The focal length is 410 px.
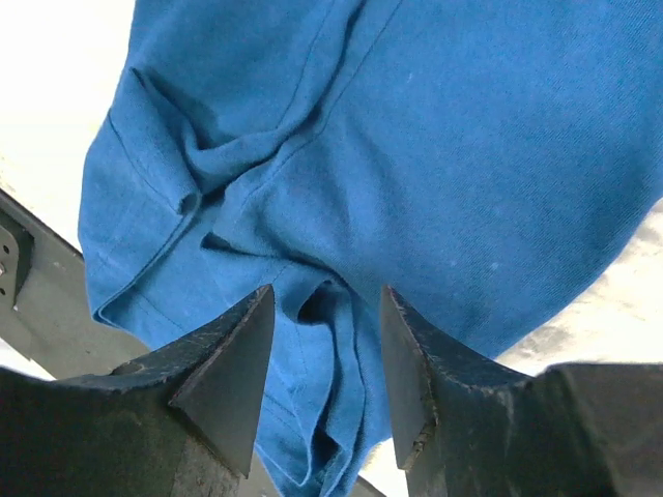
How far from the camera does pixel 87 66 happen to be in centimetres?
20.1

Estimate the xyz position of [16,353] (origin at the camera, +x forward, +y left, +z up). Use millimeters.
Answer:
(319, 257, -85)

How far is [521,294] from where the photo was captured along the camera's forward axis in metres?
0.15

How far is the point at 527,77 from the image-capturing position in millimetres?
128

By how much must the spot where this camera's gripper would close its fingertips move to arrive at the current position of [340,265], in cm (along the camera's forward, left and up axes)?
(0.7, -0.5, 1.1)

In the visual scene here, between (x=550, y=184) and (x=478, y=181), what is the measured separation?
2.3 cm

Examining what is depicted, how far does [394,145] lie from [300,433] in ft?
0.53

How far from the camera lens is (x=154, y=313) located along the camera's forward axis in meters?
0.24

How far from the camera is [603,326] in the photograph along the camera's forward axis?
0.495 feet

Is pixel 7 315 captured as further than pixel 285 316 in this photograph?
Yes

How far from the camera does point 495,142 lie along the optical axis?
13.8cm

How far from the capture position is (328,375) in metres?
0.19

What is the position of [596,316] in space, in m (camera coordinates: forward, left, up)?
(0.150, -0.096, -0.026)

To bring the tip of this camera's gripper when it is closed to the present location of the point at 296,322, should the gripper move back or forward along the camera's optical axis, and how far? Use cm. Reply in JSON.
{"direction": "forward", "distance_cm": 3.1}

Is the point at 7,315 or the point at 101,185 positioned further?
the point at 7,315

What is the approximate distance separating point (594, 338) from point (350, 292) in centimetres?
9.5

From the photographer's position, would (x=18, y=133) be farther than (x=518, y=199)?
Yes

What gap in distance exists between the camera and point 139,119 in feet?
0.53

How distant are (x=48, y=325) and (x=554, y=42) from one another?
339mm

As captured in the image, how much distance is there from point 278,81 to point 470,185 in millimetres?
81

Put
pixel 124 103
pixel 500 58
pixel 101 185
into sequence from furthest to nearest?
pixel 101 185
pixel 124 103
pixel 500 58

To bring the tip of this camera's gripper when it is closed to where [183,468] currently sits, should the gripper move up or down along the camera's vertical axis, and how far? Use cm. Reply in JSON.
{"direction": "down", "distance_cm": 2.0}

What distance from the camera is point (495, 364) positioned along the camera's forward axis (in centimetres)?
7.9

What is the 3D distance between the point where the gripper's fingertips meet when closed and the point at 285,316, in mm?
38

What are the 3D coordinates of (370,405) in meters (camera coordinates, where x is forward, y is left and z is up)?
(0.191, -0.014, -0.075)

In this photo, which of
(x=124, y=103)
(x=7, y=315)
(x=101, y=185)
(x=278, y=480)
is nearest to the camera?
(x=124, y=103)

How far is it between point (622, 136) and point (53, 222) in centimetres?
29.6
